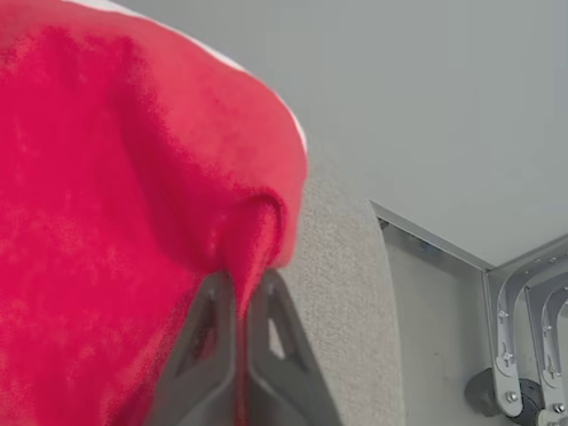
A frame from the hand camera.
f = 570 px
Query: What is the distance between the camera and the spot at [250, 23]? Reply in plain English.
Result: It's 22.7 in away.
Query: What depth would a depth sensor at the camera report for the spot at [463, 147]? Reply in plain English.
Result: About 27.1 in from the camera.
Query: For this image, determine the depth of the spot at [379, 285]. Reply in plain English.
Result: 10.3 in or so.
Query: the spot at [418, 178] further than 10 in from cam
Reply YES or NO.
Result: YES
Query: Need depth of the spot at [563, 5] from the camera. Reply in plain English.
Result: The spot at [563, 5] sits about 21.0 in away.
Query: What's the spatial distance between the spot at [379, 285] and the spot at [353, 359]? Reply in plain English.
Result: Somewhere around 2.0 in.
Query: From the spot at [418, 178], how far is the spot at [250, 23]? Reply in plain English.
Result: Straight line: 11.9 in.
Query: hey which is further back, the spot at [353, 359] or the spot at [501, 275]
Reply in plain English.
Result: The spot at [501, 275] is further.
